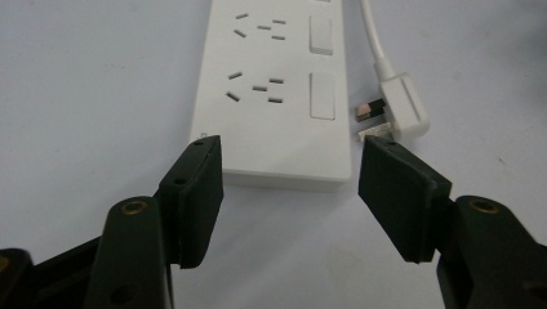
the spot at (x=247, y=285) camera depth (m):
0.14
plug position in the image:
(x=403, y=108)
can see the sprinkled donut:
0.
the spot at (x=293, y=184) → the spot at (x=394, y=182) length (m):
0.07
